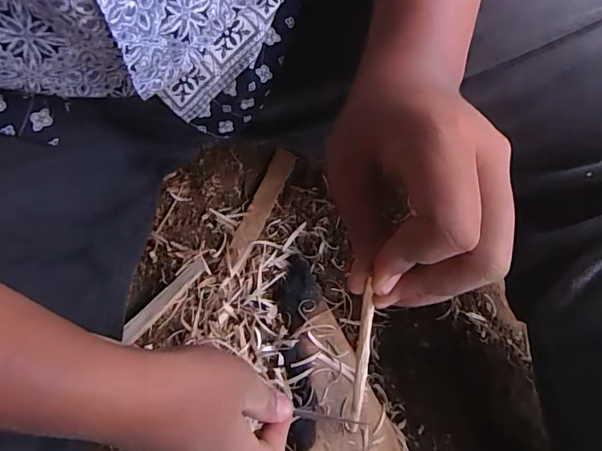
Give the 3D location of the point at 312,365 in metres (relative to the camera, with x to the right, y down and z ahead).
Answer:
(0.010, 0.120, 0.392)

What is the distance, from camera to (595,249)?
28.8 centimetres

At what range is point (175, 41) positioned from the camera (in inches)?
9.09

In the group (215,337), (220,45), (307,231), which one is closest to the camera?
(220,45)

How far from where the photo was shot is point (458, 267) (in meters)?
0.181

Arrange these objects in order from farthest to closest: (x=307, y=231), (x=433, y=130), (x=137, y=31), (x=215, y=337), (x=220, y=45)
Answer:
(x=307, y=231), (x=215, y=337), (x=220, y=45), (x=137, y=31), (x=433, y=130)

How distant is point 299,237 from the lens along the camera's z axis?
0.436m

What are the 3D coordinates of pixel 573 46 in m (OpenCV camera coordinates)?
(0.164, -0.108, 0.276)

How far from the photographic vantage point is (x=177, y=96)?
284 millimetres

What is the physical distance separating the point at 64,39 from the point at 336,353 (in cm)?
30.4

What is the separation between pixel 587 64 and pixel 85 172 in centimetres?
31.0

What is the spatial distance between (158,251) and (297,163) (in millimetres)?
158

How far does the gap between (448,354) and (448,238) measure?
1.017 feet

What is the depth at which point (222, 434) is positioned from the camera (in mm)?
259

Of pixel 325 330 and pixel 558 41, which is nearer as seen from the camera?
pixel 558 41

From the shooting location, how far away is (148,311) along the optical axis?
0.400m

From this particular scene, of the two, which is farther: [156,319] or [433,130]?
[156,319]

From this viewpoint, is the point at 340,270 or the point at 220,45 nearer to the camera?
the point at 220,45

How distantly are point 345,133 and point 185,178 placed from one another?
0.826 ft

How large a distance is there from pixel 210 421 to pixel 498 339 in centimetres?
32.0

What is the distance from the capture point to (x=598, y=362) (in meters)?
0.292

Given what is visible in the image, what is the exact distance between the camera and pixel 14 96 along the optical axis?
0.261 meters

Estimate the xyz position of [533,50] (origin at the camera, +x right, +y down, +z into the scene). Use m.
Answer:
(0.141, -0.106, 0.277)
